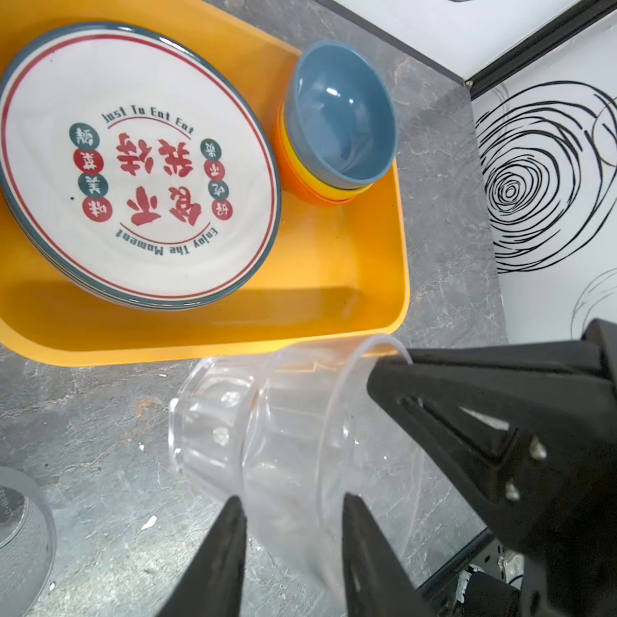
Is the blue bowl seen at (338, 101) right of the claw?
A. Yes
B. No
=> A
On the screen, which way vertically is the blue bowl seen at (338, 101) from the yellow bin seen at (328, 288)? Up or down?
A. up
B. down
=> A
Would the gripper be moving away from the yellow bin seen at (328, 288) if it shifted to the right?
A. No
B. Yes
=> A
